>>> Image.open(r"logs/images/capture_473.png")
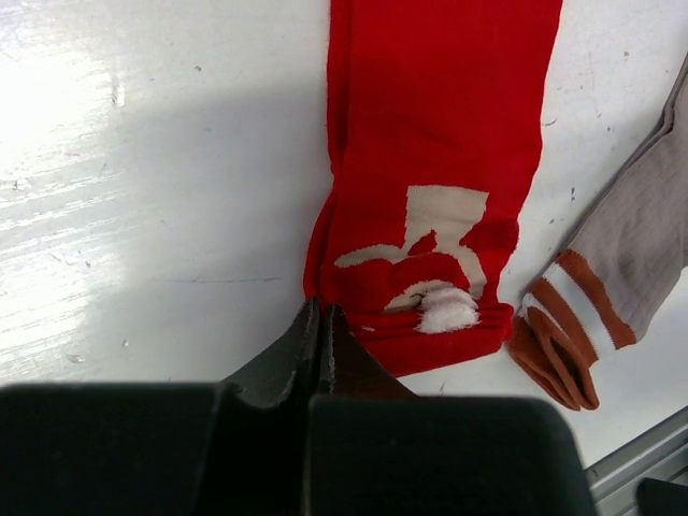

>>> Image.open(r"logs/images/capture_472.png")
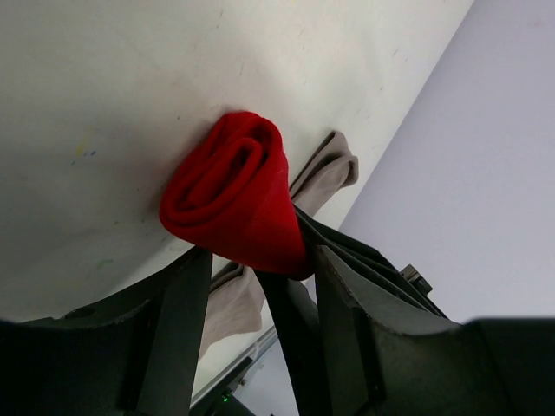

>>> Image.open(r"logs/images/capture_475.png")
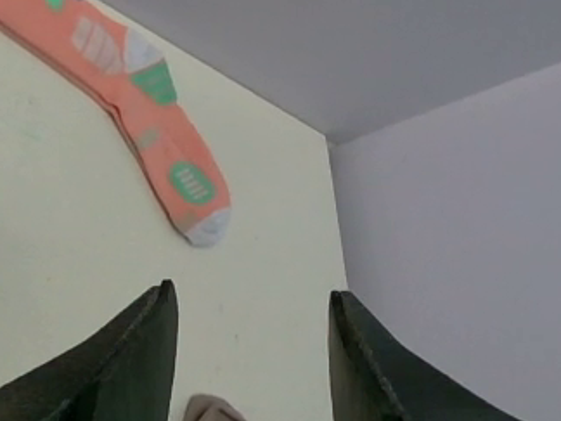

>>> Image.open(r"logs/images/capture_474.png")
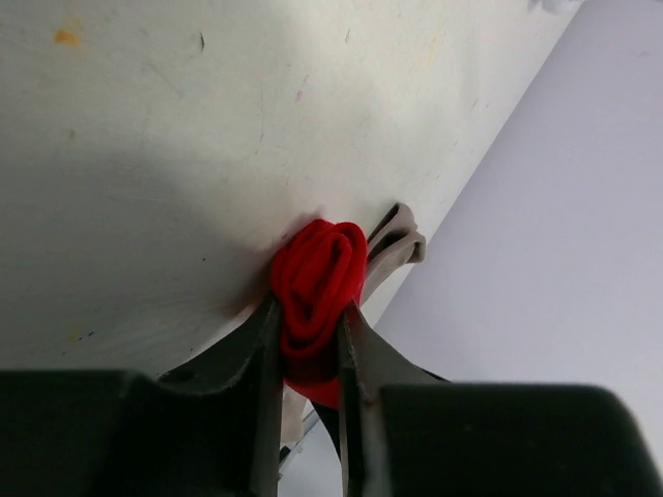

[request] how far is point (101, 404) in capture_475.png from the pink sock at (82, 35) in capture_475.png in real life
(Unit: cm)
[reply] Straight-line distance, the pink sock at (82, 35) in capture_475.png to point (101, 404) in capture_475.png: 58.9 cm.
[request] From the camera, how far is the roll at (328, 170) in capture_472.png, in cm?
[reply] The distance between the camera and the roll at (328, 170) in capture_472.png comes out to 26.0 cm.
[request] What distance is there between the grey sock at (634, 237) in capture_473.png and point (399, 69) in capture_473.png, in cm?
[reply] Straight-line distance, the grey sock at (634, 237) in capture_473.png to point (399, 69) in capture_473.png: 15.5 cm.
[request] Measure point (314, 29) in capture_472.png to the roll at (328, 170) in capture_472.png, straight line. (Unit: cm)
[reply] The straight-line distance between point (314, 29) in capture_472.png and the roll at (328, 170) in capture_472.png is 11.6 cm.
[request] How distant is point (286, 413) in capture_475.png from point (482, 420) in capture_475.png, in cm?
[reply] Measured point to point, point (482, 420) in capture_475.png and point (286, 413) in capture_475.png are 70.3 cm apart.
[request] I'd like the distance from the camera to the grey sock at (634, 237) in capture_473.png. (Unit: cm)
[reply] The grey sock at (634, 237) in capture_473.png lies at roughly 20.8 cm from the camera.
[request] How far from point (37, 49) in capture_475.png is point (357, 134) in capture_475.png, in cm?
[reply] distance from point (357, 134) in capture_475.png to point (37, 49) in capture_475.png is roughly 55.5 cm
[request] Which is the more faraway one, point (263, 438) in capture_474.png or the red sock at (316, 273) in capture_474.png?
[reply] Of point (263, 438) in capture_474.png and the red sock at (316, 273) in capture_474.png, the one farther from the camera is the red sock at (316, 273) in capture_474.png.
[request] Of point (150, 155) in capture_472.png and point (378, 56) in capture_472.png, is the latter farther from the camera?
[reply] Yes.
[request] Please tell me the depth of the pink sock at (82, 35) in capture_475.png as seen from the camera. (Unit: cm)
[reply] From where the picture was taken, the pink sock at (82, 35) in capture_475.png is about 62.3 cm away.
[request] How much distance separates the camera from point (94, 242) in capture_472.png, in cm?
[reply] From the lens, point (94, 242) in capture_472.png is about 11.4 cm away.
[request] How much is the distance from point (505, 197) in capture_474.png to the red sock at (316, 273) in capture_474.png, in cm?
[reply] In the real scene, point (505, 197) in capture_474.png and the red sock at (316, 273) in capture_474.png are separated by 53.1 cm, point to point.
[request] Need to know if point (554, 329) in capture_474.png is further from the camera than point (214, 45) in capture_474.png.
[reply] Yes.
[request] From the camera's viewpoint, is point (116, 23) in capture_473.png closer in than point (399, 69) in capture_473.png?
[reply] Yes.
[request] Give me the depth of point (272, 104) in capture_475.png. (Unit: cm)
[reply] The depth of point (272, 104) in capture_475.png is 92.4 cm.
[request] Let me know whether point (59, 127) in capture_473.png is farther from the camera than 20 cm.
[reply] No.
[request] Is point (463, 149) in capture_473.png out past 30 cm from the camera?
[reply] No.
